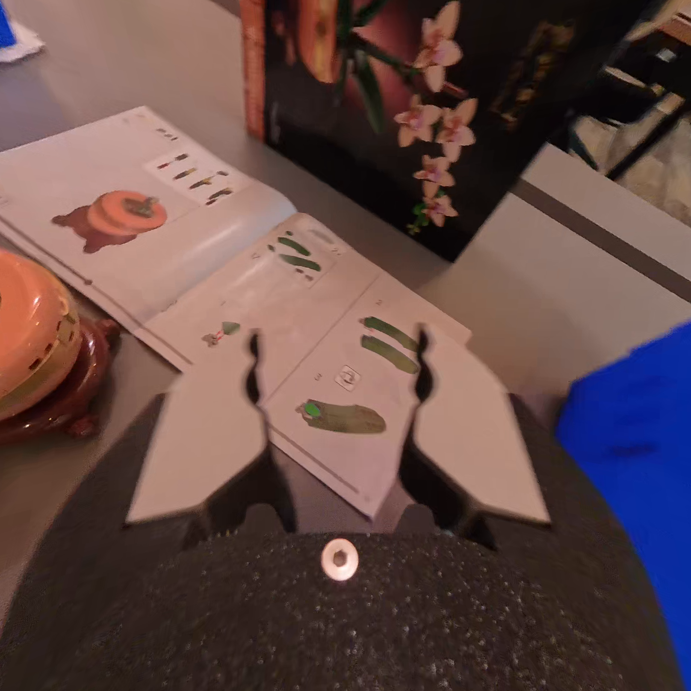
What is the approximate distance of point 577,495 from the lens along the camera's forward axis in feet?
0.21

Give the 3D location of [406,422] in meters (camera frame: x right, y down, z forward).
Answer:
(0.044, 0.055, 0.215)

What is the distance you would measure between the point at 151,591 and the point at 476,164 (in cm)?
28.3

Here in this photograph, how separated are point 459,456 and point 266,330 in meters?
0.18

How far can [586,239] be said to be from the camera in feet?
1.25

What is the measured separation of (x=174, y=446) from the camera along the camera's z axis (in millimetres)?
71

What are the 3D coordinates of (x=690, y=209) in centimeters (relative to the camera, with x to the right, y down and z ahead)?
(237.9, -93.3, 213.0)

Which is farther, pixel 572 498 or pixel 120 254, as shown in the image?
pixel 120 254

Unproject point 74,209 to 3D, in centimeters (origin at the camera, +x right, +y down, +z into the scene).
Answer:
(-20.8, -10.4, 23.2)

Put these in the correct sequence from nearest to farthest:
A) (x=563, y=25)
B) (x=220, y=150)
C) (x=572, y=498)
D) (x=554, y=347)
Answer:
(x=572, y=498)
(x=563, y=25)
(x=554, y=347)
(x=220, y=150)

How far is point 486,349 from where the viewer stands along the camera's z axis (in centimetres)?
26.3

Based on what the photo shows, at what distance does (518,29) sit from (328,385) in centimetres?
23.6

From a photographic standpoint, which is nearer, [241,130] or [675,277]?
[241,130]

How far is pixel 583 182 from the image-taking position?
450 millimetres

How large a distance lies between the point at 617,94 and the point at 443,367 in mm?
2153

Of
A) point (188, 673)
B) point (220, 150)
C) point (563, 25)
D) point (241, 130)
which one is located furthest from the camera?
point (241, 130)

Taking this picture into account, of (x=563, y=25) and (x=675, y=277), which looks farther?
(x=675, y=277)

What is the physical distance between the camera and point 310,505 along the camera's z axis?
17.7 cm

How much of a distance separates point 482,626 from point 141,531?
59 mm

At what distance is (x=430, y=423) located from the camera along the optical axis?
0.258ft

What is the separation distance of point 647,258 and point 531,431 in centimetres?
48.2

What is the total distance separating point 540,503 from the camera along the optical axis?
0.201ft

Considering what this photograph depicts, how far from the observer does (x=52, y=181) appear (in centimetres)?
24.0
